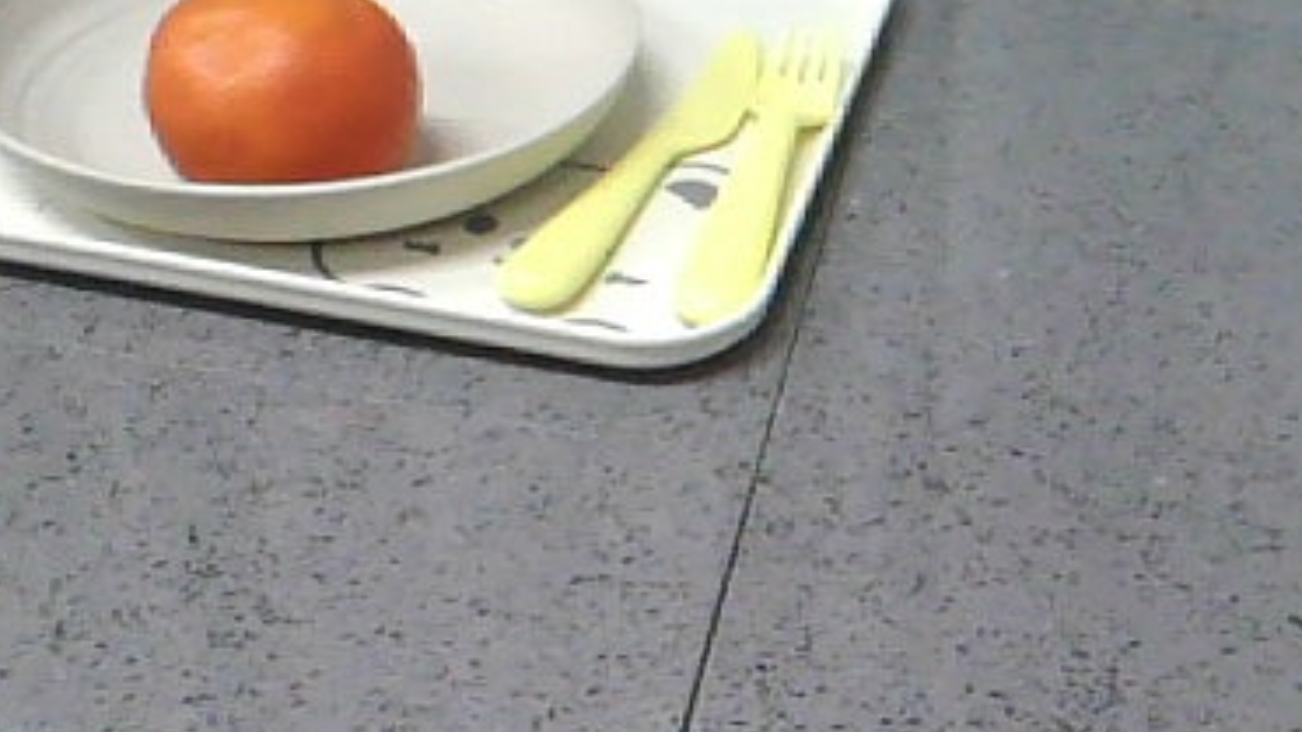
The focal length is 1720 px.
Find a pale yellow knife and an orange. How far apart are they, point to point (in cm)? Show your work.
Pale yellow knife: at (568, 246), depth ≈ 46.7 cm
Orange: at (281, 71), depth ≈ 44.2 cm
Offset in the image plane ≈ 8.1 cm
Depth offset = 46.7 − 44.2 = 2.5 cm
Distance = √(offset in the image plane² + depth offset²) = √(8.1² + 2.5²) = 8.5 cm
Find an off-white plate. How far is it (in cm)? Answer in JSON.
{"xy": [523, 26], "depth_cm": 57.9}
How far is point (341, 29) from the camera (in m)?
0.45
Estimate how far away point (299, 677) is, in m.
0.36
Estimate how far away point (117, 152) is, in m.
0.51
